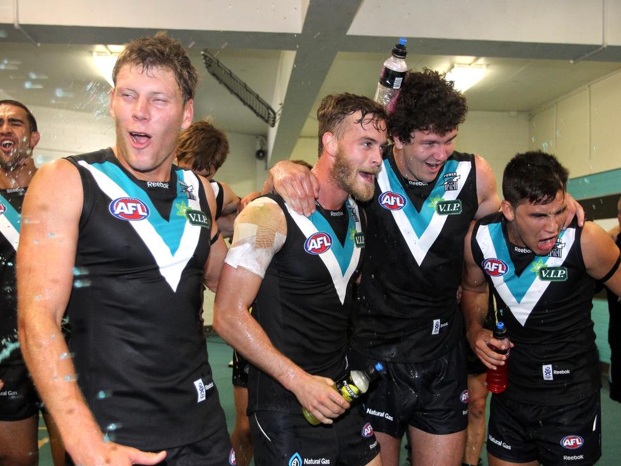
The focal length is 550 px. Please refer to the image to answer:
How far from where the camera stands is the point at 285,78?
6940 mm

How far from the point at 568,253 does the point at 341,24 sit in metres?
3.31

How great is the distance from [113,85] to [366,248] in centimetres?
163

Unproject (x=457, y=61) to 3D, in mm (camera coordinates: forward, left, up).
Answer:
(7475, -2013, 2347)

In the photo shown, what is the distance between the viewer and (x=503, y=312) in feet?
10.7

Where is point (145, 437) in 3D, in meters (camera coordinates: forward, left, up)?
(1.82, 0.54, -0.67)

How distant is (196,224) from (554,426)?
7.68 feet

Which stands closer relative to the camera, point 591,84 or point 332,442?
point 332,442

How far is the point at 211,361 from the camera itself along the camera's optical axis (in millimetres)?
7203

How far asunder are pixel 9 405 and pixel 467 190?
116 inches

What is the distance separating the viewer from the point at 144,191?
1952 millimetres

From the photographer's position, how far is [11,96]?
7335 mm

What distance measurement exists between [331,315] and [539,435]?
1.50m

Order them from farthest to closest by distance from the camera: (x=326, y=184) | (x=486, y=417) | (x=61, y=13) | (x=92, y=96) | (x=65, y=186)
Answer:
1. (x=92, y=96)
2. (x=486, y=417)
3. (x=61, y=13)
4. (x=326, y=184)
5. (x=65, y=186)

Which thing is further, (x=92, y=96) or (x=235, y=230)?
(x=92, y=96)

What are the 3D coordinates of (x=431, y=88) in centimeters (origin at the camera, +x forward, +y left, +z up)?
(330, -73, 87)

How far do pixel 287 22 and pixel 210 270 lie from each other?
3.88m

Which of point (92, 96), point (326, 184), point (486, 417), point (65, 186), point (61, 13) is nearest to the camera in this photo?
point (65, 186)

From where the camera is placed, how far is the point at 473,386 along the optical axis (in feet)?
17.1

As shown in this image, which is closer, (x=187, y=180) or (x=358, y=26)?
(x=187, y=180)

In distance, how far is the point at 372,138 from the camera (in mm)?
2780

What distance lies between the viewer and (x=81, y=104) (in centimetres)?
744

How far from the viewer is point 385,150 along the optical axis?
314cm
